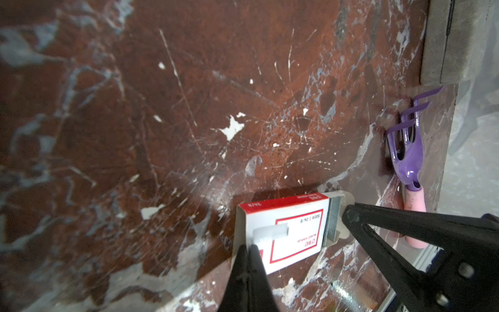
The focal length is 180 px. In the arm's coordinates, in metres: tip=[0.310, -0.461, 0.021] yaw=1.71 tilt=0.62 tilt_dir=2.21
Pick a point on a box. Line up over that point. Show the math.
Box: at (284, 225)
Going straight down, the gripper lands at: (238, 246)
Error right in the picture ≈ 0.025 m
Error up in the picture ≈ 0.011 m
Picture right, in the arm's axes = (cos(yaw), sin(yaw)) = (cos(1.71), sin(1.71)) = (-0.139, 0.990)
Picture up, in the arm's axes = (-sin(yaw), cos(yaw)) = (-0.990, -0.139)
Move = error right × picture right + error up × picture up = 0.025 × (-0.139, 0.990) + 0.011 × (-0.990, -0.139) = (-0.014, 0.023) m
Goal = tip + move = (0.310, -0.461) + (-0.014, 0.023) = (0.296, -0.438) m
Distance to move = √((-0.014)² + 0.023²) = 0.027 m
Lined up to begin with (within 0.02 m)? 0.027 ≥ 0.02, so no
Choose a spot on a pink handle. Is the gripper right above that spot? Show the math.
Pink handle: at (414, 197)
Going straight down, the gripper lands at: (238, 246)
Error right in the picture ≈ 0.241 m
Error up in the picture ≈ -0.020 m, ignoring height (the point only appears above the landing spot because of the viewpoint)
Picture right, in the arm's axes = (cos(yaw), sin(yaw)) = (cos(1.71), sin(1.71)) = (-0.139, 0.990)
Picture up, in the arm's axes = (-sin(yaw), cos(yaw)) = (-0.990, -0.139)
Move = error right × picture right + error up × picture up = 0.241 × (-0.139, 0.990) + (-0.020) × (-0.990, -0.139) = (-0.014, 0.241) m
Goal = tip + move = (0.310, -0.461) + (-0.014, 0.241) = (0.296, -0.220) m
Distance to move = √((-0.014)² + 0.241²) = 0.241 m
Lined up (within 0.02 m)? 0.241 ≥ 0.02, so no
